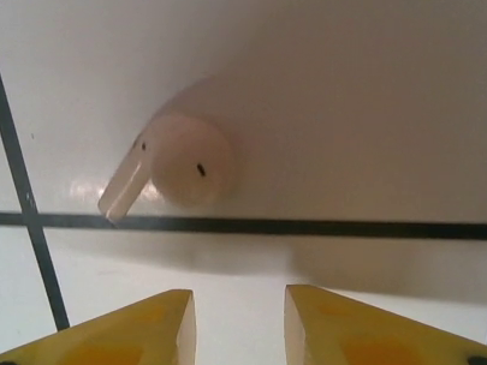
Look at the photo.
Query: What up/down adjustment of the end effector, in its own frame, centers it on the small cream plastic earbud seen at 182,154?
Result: You'd move 1.2 in up.
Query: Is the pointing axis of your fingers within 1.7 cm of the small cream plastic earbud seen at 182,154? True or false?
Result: false
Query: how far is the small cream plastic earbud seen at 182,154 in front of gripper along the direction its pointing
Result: 0.3 in from the fingertips.
